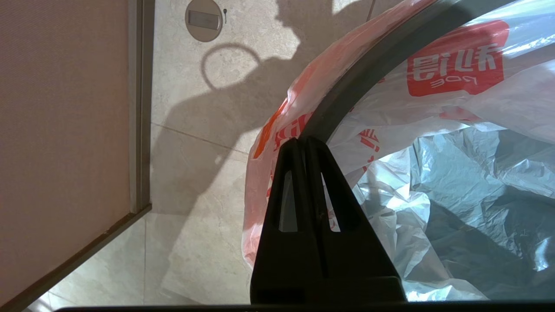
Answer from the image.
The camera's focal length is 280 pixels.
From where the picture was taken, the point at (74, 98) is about 355 millimeters away.
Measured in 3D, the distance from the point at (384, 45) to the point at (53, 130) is 392 millimeters.
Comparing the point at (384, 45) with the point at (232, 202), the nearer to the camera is the point at (384, 45).
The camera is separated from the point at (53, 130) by 342 millimeters.
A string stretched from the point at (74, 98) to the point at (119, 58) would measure 92 millimeters.
